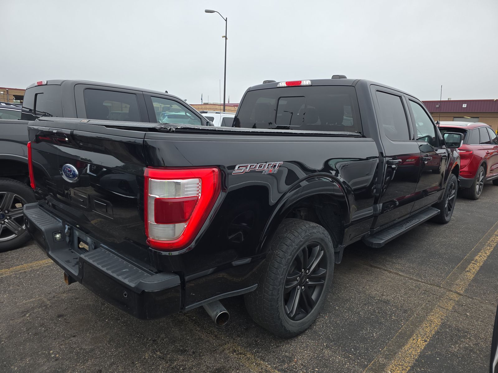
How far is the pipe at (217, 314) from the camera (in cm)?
191.6
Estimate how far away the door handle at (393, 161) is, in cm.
306.1
